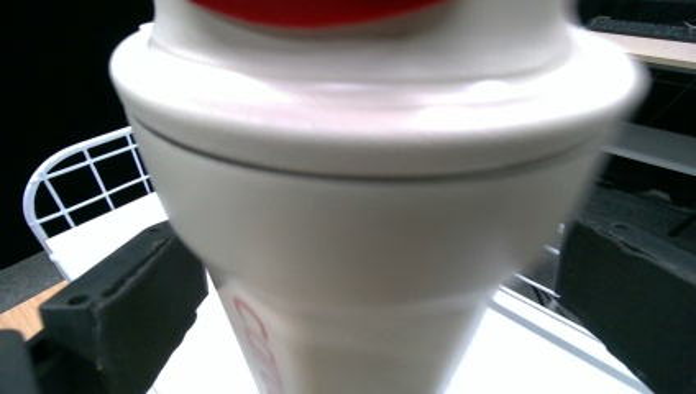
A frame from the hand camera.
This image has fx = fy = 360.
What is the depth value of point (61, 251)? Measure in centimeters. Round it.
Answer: Its depth is about 21 centimeters.
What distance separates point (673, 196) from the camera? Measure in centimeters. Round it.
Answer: About 170 centimeters.
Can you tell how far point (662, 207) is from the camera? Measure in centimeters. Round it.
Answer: About 164 centimeters.
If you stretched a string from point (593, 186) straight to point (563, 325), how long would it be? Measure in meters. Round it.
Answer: The distance is about 1.90 meters.
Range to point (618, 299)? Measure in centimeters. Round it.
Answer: Close to 7 centimeters.
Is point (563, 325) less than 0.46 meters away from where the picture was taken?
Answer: Yes.
